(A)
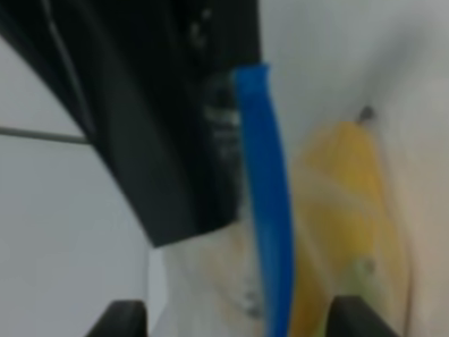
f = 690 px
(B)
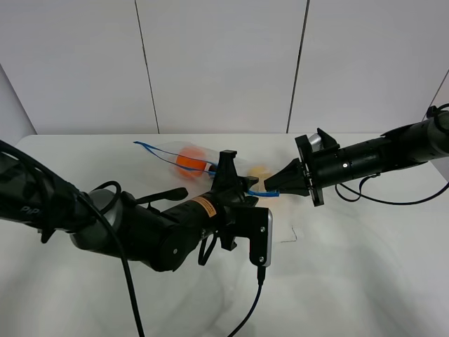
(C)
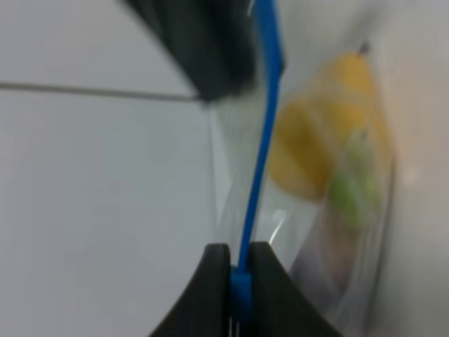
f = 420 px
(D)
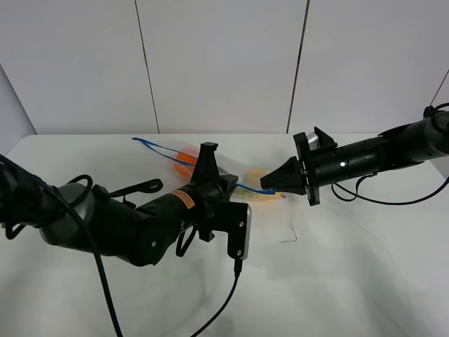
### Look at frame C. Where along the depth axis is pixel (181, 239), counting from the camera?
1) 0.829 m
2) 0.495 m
2

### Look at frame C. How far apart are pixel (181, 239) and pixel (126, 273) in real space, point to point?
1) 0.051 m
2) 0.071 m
2

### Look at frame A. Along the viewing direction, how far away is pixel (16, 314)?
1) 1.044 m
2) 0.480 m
2

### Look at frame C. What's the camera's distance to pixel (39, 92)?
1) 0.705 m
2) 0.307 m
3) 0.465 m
3

